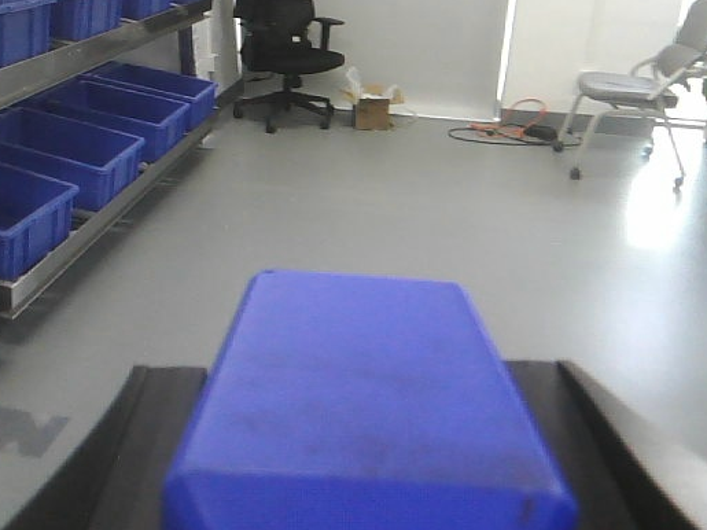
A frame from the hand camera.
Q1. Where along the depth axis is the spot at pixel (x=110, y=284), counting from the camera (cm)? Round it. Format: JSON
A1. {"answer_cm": 221}

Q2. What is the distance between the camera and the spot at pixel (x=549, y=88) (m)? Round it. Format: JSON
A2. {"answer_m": 3.94}

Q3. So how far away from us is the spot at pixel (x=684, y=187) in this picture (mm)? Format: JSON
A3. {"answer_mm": 3236}

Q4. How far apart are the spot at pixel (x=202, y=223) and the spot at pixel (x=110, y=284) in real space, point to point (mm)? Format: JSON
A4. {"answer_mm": 539}

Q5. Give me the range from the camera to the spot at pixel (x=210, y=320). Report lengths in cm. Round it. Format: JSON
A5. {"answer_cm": 205}

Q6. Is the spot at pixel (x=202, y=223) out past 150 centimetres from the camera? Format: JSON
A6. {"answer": true}

